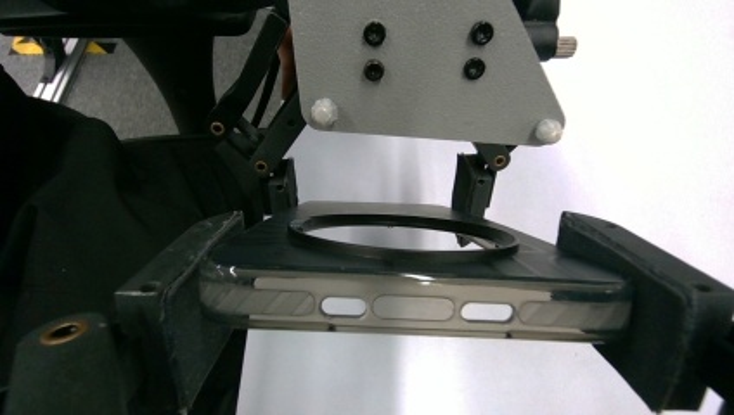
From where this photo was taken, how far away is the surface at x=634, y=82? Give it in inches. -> about 12.4in
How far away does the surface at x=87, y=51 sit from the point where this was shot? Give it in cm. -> about 120.7cm
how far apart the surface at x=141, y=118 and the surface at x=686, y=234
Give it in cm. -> about 125.7cm
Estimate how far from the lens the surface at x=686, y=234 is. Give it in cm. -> about 25.7cm
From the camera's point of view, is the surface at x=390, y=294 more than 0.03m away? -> yes
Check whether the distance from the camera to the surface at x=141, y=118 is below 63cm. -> no
